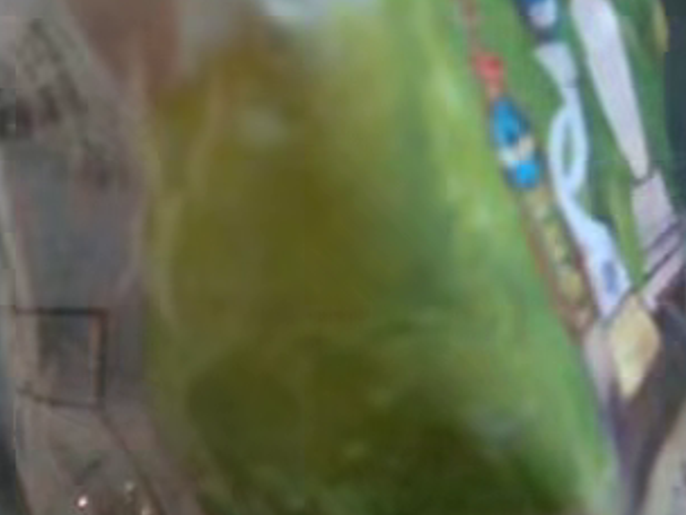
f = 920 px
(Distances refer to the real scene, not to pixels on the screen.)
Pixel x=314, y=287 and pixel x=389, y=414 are 10 millimetres apart.
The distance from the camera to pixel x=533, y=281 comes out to 64 millimetres.
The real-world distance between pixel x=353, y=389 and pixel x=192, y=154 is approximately 19 millimetres.
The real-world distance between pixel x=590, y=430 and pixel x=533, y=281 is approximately 11 millimetres.
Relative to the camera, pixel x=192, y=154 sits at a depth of 62 millimetres.
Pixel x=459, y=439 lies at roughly 61 millimetres from the camera.
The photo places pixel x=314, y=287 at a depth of 61 millimetres.
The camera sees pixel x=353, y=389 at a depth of 61 millimetres.
